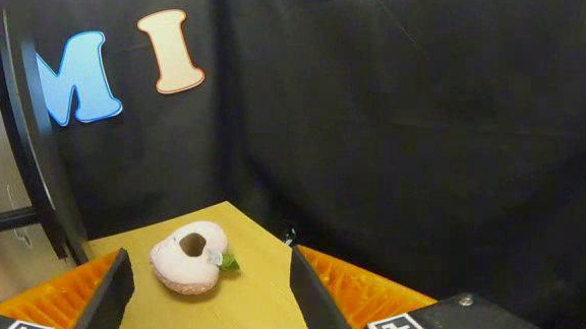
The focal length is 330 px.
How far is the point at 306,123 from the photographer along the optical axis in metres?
0.940

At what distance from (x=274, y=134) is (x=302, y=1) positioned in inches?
18.48

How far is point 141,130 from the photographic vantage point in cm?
88.0

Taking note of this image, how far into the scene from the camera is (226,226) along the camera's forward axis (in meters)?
0.804

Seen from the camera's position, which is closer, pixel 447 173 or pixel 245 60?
pixel 447 173

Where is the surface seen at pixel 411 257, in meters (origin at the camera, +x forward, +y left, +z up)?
(0.855, -0.349, -0.307)

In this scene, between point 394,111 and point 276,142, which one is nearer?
point 394,111

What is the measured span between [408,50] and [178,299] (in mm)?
782

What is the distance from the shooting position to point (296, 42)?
88.1 cm

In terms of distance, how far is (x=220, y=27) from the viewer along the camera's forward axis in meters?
0.990

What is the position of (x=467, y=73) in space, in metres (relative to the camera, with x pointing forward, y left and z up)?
(0.636, -0.410, 0.202)

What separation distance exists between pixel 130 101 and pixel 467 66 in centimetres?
90.6

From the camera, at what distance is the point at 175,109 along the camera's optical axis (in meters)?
0.934

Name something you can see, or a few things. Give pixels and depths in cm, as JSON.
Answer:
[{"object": "small green leaf", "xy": [229, 263], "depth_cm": 60.6}]

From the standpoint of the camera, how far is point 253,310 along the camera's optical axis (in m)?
0.549

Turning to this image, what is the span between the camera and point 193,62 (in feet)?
3.119

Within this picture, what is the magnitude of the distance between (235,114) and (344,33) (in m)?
0.484
